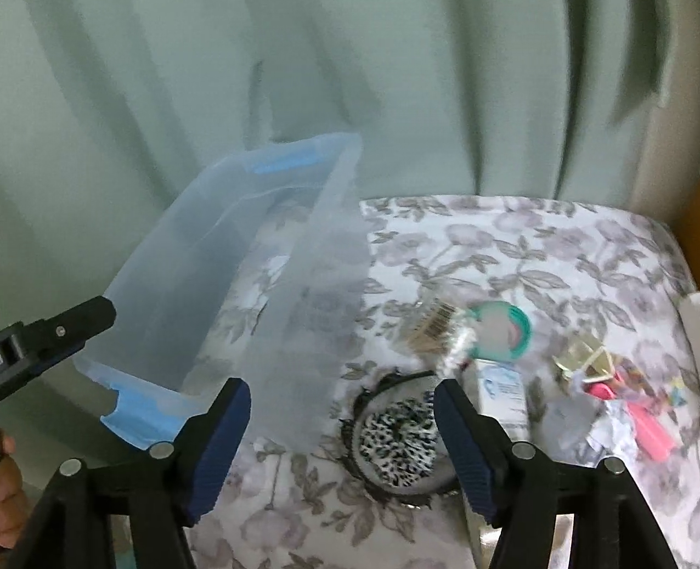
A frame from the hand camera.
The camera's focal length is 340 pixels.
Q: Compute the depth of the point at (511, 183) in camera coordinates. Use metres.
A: About 0.400 metres
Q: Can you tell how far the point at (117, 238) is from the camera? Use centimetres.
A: About 37.0 centimetres
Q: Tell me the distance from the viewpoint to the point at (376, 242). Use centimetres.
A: About 45.1 centimetres
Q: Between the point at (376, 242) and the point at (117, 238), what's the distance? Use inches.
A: About 14.0 inches
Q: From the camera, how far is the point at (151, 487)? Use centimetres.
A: About 5.8 centimetres
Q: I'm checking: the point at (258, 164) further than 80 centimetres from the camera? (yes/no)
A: No
